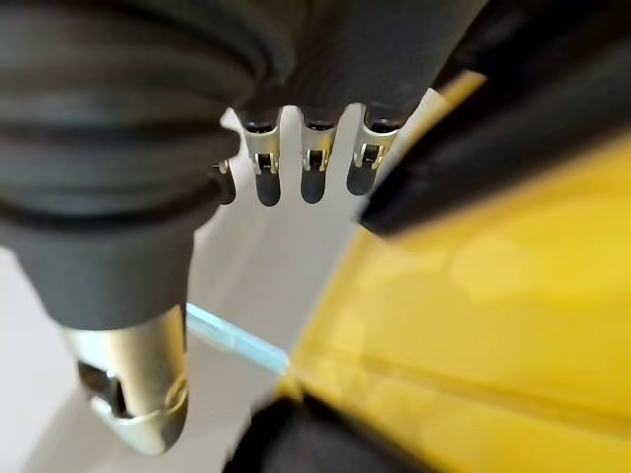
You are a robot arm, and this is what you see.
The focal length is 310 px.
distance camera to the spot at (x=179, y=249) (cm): 7
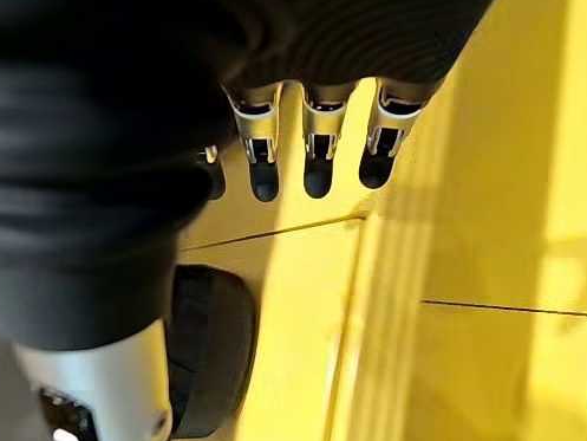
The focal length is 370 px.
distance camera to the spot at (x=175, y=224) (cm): 7
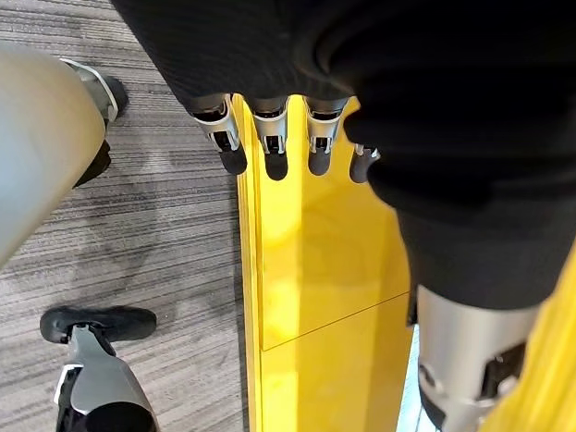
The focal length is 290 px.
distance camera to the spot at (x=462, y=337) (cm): 6
